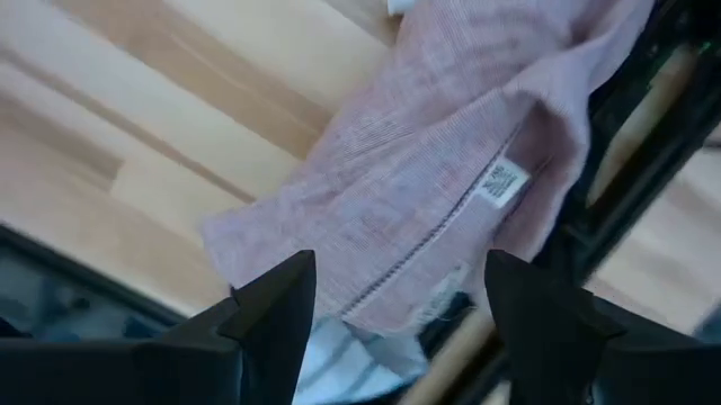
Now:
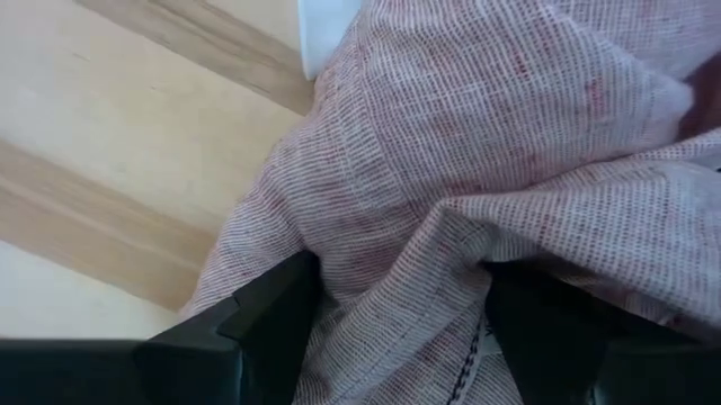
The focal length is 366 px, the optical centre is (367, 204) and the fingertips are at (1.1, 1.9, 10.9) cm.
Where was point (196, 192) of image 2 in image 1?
[313, 80]
